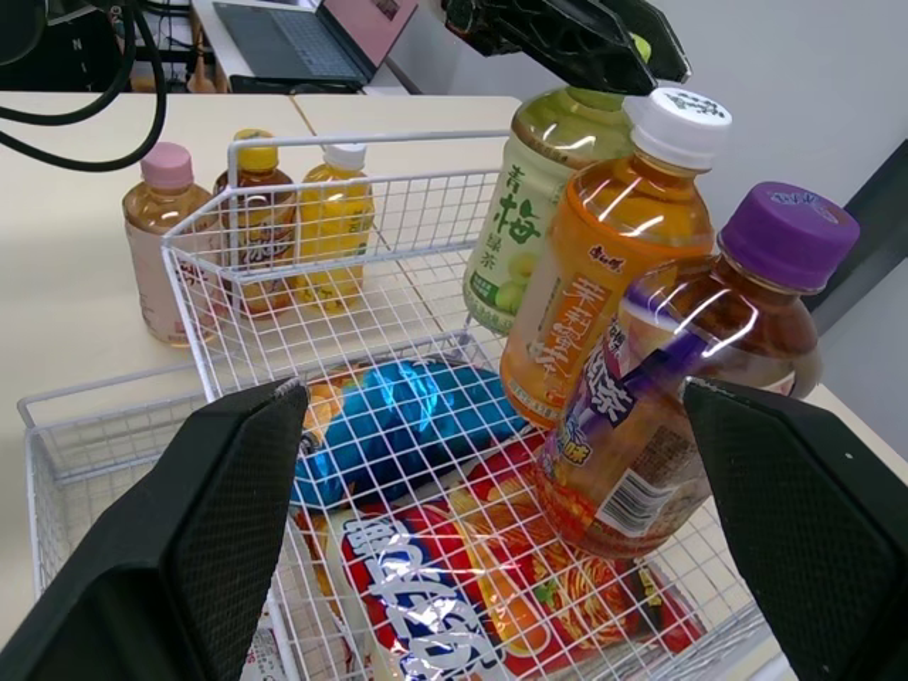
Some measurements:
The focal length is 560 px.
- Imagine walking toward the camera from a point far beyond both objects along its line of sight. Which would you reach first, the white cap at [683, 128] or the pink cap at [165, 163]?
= the pink cap
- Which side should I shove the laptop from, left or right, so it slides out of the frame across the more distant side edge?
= left
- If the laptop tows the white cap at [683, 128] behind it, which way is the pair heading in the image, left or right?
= left
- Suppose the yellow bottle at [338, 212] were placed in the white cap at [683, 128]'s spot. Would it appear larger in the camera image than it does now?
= yes
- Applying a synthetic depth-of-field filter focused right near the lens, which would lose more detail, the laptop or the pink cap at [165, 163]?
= the laptop
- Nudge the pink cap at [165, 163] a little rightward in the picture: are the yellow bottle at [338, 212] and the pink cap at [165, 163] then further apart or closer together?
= closer together
